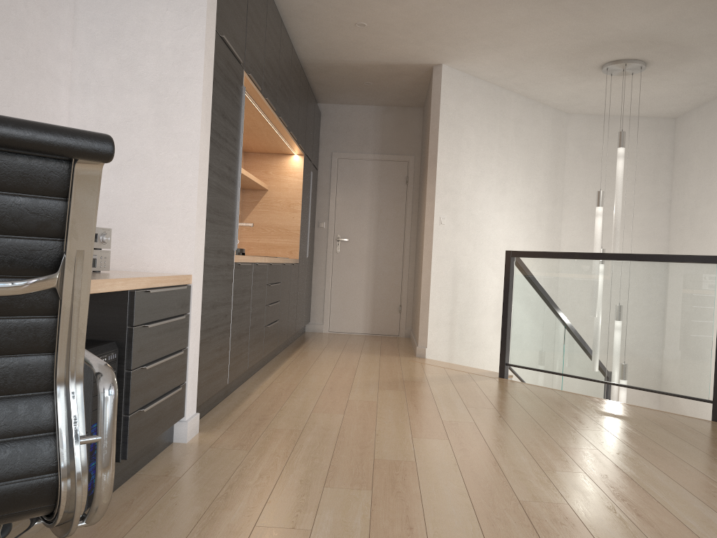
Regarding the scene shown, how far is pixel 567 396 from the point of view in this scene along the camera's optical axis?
4.26 m

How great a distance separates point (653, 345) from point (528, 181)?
120 inches

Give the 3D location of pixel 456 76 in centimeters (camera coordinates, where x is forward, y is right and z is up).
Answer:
(581, 91, 181)

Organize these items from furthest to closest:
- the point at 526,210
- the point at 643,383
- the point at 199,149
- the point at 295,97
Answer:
the point at 526,210 > the point at 295,97 > the point at 643,383 > the point at 199,149

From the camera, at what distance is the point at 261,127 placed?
4.94 metres

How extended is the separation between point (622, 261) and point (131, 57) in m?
3.28

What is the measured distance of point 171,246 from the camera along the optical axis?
9.09 ft

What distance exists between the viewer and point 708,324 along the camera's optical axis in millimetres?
3809

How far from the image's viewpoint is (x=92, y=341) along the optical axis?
82.7 inches

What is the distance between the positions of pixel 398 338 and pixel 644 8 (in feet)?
13.7

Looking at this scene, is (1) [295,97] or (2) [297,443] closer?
(2) [297,443]

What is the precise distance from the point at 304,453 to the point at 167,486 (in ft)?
2.13

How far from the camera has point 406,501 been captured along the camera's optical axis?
2.21 m

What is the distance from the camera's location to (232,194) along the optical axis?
3387 millimetres

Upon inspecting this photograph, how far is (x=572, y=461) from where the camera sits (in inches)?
110

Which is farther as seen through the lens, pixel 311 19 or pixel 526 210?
pixel 526 210

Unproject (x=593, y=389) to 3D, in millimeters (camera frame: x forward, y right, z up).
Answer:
(5896, 2231, -1140)

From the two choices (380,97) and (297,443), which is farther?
(380,97)

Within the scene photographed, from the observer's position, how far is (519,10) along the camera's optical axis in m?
4.42

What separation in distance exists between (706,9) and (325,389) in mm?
3658

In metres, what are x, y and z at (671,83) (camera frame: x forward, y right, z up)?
(5.90, 2.97, 1.76)

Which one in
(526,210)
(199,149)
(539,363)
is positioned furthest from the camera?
(526,210)

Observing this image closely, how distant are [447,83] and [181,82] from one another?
3.49 m
